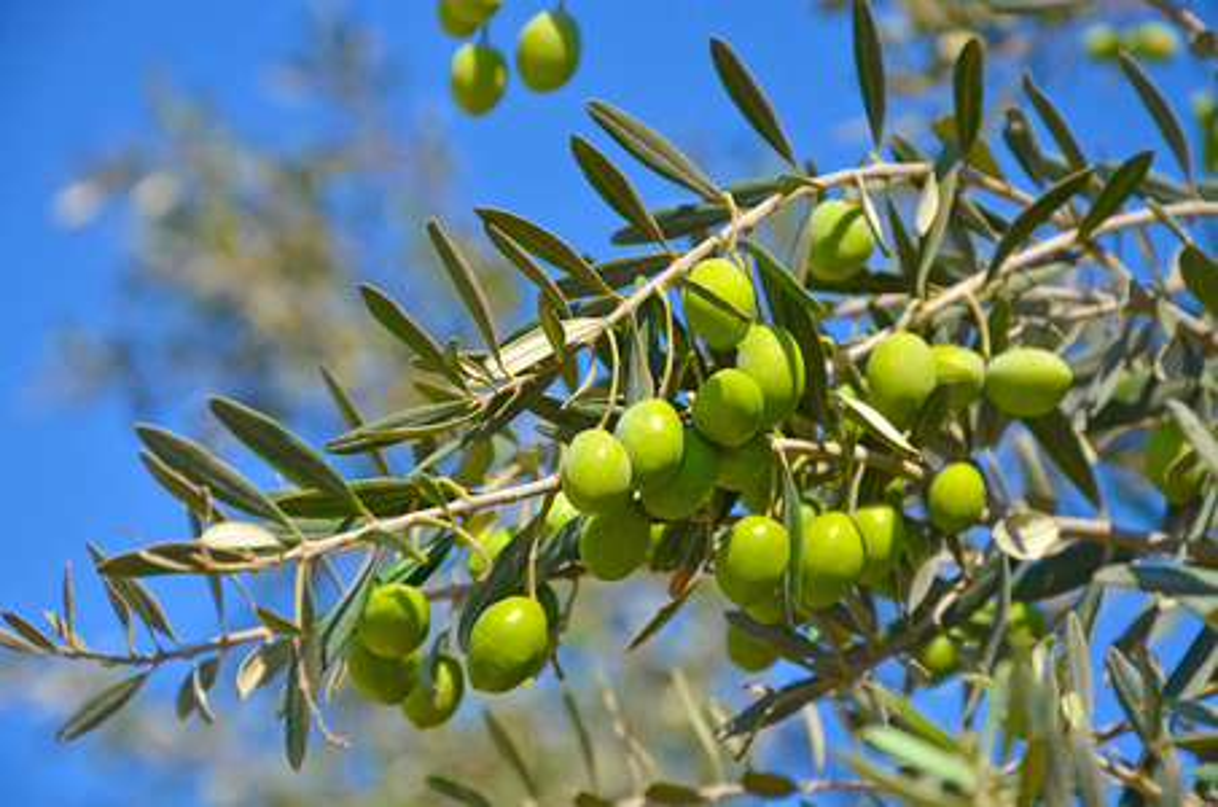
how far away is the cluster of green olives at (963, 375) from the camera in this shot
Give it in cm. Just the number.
49.2
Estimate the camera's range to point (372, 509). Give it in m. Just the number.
0.454
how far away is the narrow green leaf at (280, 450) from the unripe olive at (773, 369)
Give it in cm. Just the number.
11.0
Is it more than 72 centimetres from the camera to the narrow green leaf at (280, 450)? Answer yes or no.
no
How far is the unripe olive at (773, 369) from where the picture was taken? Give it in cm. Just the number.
43.2
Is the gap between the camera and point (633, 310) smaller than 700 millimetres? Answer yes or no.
yes
